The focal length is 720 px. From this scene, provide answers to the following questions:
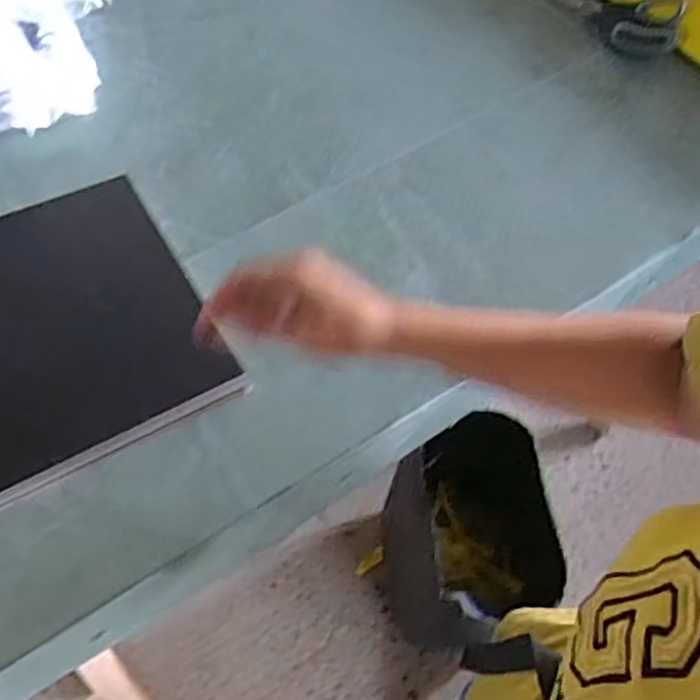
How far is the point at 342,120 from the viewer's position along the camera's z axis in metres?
0.762

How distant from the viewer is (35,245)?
60.9cm

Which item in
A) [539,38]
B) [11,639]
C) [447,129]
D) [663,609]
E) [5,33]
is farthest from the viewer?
[539,38]

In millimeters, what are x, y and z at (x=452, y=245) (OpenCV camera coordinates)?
(93, -96, 669)

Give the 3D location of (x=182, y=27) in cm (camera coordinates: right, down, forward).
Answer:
(-19.7, -37.7, 83.3)

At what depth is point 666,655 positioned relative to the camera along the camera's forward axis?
0.286 meters

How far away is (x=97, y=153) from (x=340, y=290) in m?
0.372

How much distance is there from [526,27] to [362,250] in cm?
40.8

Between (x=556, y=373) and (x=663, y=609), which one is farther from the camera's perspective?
(x=556, y=373)

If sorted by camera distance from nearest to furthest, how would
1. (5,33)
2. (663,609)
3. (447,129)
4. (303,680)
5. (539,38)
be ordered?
(663,609), (5,33), (447,129), (539,38), (303,680)

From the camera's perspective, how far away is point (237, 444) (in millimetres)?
541

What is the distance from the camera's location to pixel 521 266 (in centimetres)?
67.1

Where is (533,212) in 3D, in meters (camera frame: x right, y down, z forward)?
(0.175, -0.132, 0.705)

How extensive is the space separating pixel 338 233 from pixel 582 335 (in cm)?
26.6

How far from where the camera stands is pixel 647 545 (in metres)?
0.337

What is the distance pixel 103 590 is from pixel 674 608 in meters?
0.360

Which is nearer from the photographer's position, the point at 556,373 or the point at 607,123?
the point at 556,373

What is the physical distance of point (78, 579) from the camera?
0.486 m

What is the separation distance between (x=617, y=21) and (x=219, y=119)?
48.0cm

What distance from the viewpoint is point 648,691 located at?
28.4cm

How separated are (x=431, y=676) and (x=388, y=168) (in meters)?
0.969

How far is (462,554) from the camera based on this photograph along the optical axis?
4.196 feet
